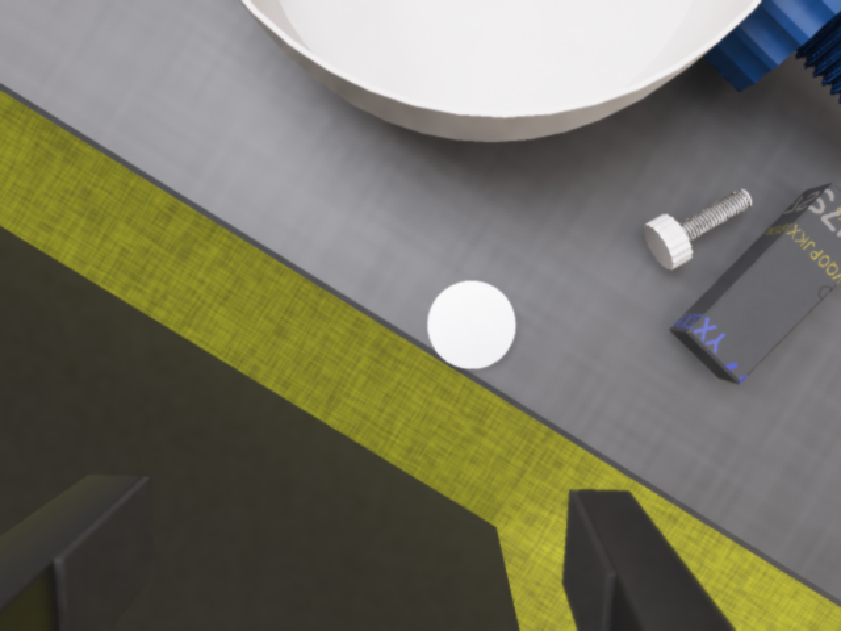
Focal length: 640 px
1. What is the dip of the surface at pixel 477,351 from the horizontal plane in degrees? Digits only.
0
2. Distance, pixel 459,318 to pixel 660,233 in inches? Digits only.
2.3
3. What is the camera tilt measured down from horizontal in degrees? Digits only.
87
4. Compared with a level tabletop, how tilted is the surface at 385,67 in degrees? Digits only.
0
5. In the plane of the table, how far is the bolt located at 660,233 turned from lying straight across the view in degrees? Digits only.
30
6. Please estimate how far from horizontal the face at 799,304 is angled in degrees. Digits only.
0
